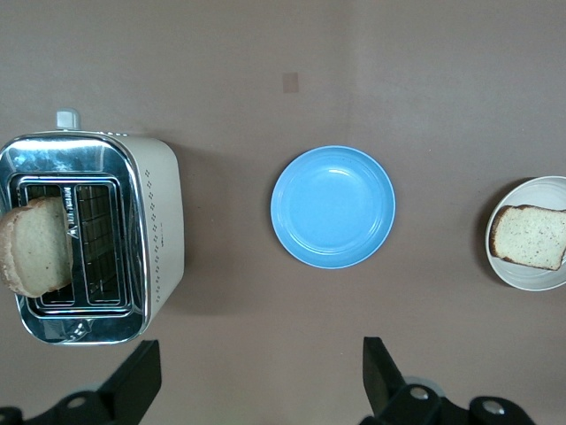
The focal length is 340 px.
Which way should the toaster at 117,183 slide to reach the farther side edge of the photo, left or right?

right

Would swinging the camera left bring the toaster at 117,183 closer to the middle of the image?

yes

